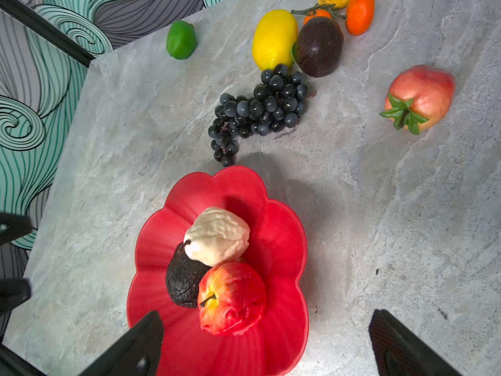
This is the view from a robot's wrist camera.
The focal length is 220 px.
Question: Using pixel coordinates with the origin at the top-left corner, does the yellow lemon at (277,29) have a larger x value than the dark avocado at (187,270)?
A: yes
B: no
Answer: A

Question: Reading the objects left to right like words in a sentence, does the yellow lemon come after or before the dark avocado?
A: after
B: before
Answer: A

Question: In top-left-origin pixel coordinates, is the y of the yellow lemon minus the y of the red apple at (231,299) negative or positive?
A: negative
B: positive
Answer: A

